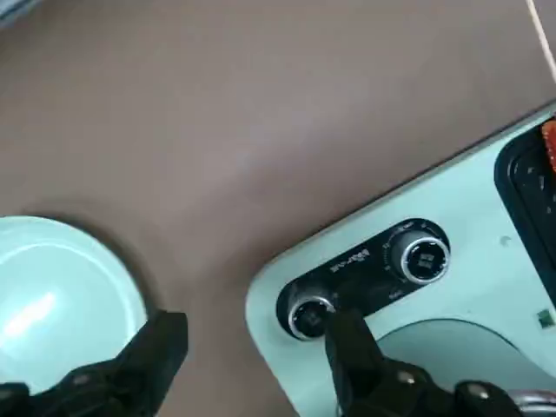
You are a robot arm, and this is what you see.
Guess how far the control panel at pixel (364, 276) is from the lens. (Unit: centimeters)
Roughly 22.8 cm.
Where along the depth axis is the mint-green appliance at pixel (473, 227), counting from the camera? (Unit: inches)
I'd say 8.8 in.
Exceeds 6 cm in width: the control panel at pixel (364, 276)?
nope
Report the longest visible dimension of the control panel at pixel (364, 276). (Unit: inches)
Roughly 5.0 in at its longest.
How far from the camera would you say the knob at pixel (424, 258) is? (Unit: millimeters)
209 mm or so.
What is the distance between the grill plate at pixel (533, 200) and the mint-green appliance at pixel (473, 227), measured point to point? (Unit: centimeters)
About 4.3 cm.
